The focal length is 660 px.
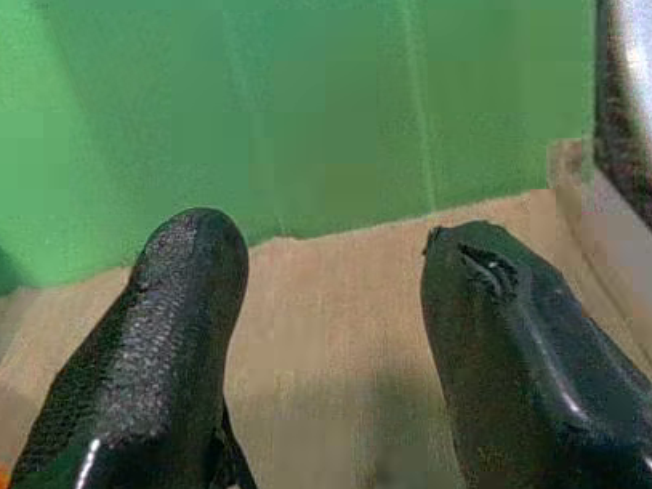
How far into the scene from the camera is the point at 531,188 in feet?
1.171

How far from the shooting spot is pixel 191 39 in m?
0.295

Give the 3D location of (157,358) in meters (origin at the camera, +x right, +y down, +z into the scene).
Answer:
(-0.017, 0.011, 0.065)

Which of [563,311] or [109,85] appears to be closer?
[563,311]

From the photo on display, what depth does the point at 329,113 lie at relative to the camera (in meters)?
0.319

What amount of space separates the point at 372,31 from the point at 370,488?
7.60 inches

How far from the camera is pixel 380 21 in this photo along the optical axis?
295 mm

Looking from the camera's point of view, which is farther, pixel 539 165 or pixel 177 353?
pixel 539 165

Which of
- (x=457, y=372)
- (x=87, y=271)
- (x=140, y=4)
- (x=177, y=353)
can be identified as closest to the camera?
(x=177, y=353)

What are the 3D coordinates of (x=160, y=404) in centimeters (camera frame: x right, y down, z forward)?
(-1.5, 1.5, 6.1)

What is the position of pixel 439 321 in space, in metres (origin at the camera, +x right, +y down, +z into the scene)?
(0.016, 0.011, 0.097)

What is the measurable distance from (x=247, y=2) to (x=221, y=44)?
23mm

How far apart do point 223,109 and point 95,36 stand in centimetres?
6.9

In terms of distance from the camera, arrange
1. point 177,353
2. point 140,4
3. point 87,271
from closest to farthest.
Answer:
point 177,353, point 140,4, point 87,271

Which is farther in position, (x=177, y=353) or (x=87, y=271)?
(x=87, y=271)

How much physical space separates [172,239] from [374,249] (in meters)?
0.268

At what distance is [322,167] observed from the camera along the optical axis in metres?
0.338

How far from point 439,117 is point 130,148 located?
0.515 ft

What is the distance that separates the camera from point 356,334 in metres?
0.302

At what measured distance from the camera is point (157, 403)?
0.201ft

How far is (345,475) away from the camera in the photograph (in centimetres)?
24.3

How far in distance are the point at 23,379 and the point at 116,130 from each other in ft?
0.446

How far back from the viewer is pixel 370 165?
33.9cm
